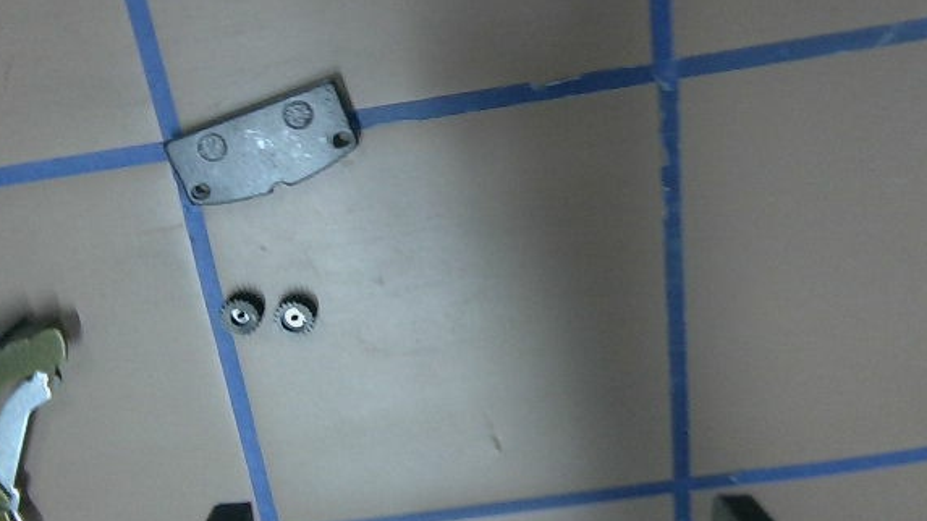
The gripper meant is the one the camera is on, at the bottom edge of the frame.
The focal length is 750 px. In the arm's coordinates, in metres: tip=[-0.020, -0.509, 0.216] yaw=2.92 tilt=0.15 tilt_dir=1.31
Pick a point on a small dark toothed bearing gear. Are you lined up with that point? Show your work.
Small dark toothed bearing gear: at (245, 308)
Where the gripper would land: (449, 236)
Gap right in the picture ≈ -0.106 m
Gap up in the picture ≈ -0.034 m
Picture right, in the arm's axes = (cos(yaw), sin(yaw)) = (cos(2.92), sin(2.92)) = (-0.976, 0.220)
Picture up, in the arm's axes = (-sin(yaw), cos(yaw)) = (-0.220, -0.976)
Move = gap right × picture right + gap up × picture up = -0.106 × (-0.976, 0.220) + (-0.034) × (-0.220, -0.976) = (0.111, 0.010) m
Goal = tip + move = (-0.020, -0.509) + (0.111, 0.010) = (0.091, -0.499) m
Distance to move = √(0.111² + 0.010²) = 0.111 m
Lined up (within 0.02 m)? 0.111 ≥ 0.02, so no
